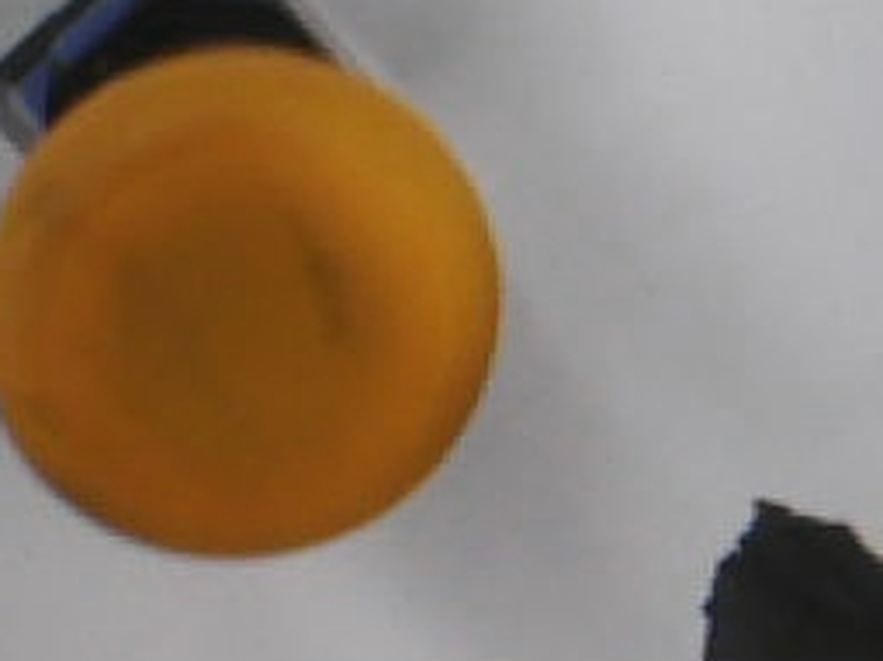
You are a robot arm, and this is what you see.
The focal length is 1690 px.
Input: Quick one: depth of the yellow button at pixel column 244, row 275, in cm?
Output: 12.0 cm.
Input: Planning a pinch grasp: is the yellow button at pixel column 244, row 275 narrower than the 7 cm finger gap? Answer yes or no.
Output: Yes.
